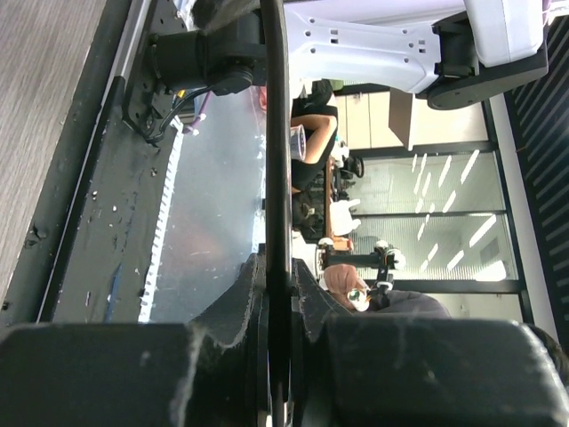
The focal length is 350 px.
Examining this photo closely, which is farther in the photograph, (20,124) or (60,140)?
(60,140)

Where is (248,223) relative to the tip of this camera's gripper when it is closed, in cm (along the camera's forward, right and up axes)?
(61.4, -7.7, 0.0)

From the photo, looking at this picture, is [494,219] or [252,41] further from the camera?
[494,219]

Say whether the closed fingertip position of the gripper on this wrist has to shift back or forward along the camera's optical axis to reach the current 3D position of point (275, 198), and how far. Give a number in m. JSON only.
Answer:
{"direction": "back", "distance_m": 0.039}

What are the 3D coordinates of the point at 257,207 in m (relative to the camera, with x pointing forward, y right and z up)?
(0.828, -0.066, 0.018)

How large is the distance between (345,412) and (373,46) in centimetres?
41.0

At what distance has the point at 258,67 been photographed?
37.1 cm

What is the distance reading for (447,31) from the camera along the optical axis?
390 millimetres

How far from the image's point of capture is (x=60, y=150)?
293 millimetres

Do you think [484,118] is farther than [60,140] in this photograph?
Yes

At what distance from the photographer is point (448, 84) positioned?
40.0 cm

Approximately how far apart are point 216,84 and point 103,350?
0.393 metres

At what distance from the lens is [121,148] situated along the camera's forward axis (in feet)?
1.172

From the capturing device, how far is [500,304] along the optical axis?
3.486 meters

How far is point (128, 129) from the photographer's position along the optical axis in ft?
1.212

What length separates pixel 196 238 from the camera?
0.516 m

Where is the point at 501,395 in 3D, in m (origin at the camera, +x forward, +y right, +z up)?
(0.030, 0.019, -0.016)

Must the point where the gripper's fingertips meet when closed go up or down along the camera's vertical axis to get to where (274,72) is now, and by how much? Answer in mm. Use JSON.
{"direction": "up", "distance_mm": 65}

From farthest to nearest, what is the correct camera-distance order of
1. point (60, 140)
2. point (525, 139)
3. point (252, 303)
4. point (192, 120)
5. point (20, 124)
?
point (525, 139) → point (192, 120) → point (60, 140) → point (20, 124) → point (252, 303)

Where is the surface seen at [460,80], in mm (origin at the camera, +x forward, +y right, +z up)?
(392, 199, 153)

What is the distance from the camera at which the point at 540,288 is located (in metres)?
3.342

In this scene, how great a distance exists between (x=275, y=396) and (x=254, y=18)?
1.204ft

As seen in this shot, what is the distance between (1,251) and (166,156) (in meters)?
0.234

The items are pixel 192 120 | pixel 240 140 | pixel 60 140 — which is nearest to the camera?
pixel 60 140

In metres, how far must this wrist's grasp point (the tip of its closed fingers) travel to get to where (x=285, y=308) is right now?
0.045

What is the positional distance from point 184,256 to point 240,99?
15.83 inches

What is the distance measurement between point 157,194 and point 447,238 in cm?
397.4
